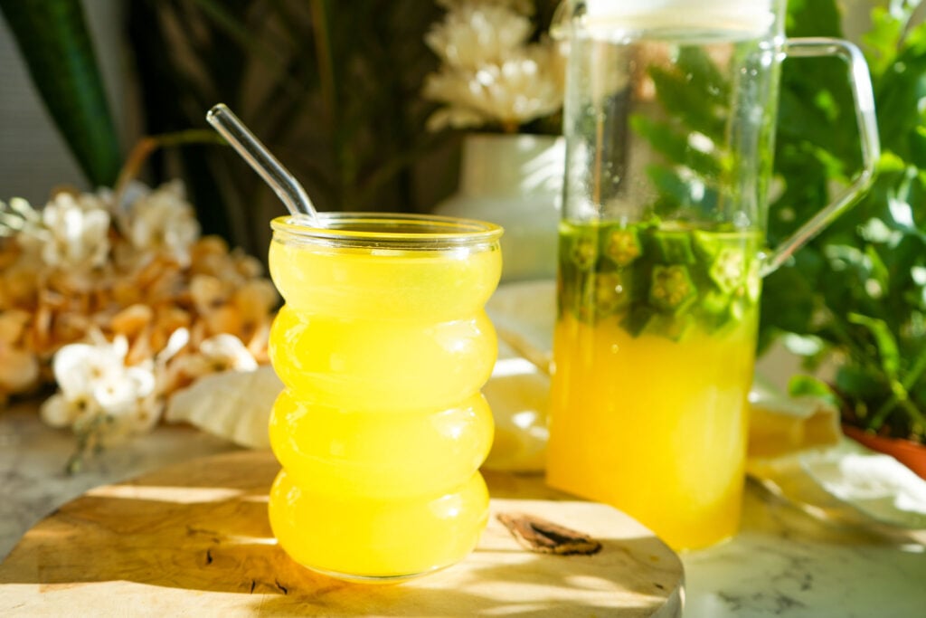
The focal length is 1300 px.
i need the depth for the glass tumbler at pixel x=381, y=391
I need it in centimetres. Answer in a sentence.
The z-distance from the camera to the glass tumbler at pixel x=381, y=391 is 42.4 cm.

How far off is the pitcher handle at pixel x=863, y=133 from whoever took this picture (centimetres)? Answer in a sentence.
The estimated depth of the pitcher handle at pixel x=863, y=133 from the camera is 49.0 cm.

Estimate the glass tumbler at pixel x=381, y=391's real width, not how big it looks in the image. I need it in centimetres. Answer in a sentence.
The width of the glass tumbler at pixel x=381, y=391 is 6.5 cm.

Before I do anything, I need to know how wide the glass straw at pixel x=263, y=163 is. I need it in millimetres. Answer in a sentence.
The glass straw at pixel x=263, y=163 is approximately 8 mm in width.

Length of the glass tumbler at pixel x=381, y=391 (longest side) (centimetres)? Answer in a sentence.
The longest side of the glass tumbler at pixel x=381, y=391 is approximately 12.1 cm.

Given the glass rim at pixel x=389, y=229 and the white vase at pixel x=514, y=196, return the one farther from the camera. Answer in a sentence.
Of the glass rim at pixel x=389, y=229 and the white vase at pixel x=514, y=196, the one farther from the camera is the white vase.

